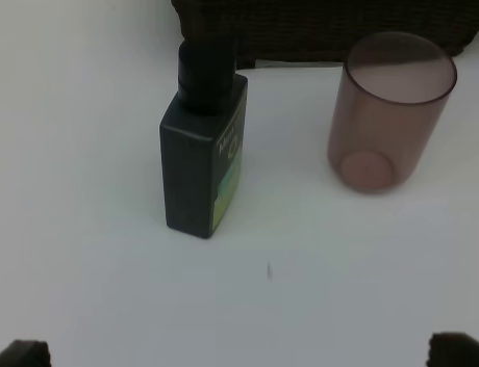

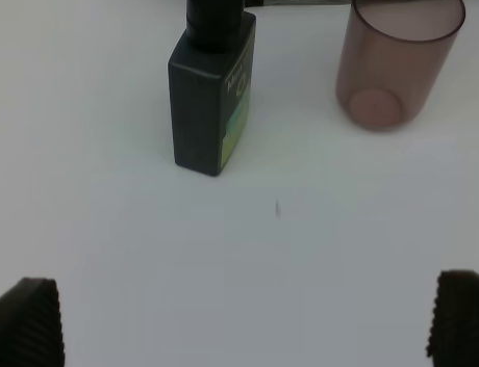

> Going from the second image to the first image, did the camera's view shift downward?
no
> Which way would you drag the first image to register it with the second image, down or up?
up
